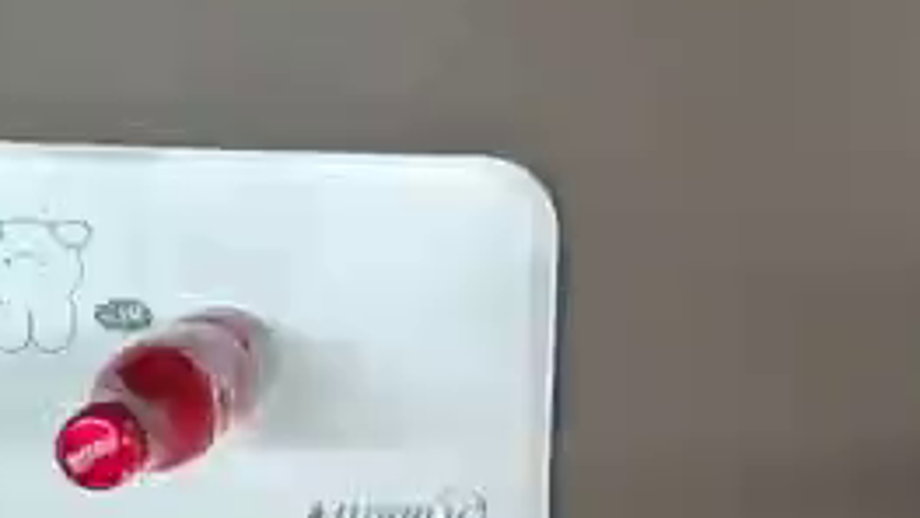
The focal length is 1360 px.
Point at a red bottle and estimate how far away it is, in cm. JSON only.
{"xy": [183, 383], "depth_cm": 51.5}
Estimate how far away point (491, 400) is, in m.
0.640
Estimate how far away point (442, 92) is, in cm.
61.8
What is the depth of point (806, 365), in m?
0.638
